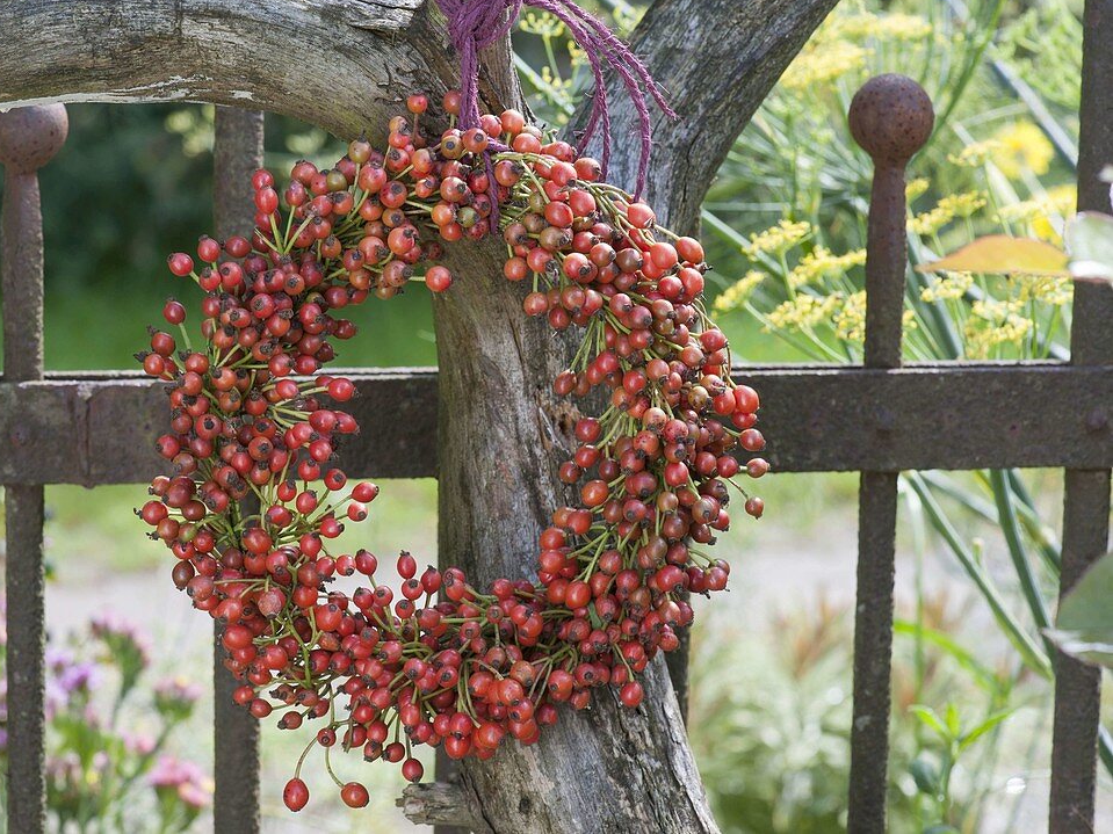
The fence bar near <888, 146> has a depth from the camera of 31.4 inches.
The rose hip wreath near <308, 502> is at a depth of 26.8 inches.
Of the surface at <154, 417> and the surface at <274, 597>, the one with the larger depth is the surface at <154, 417>.
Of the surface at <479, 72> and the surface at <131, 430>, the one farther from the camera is the surface at <131, 430>.
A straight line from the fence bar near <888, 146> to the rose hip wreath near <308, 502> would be 11.6 inches long.
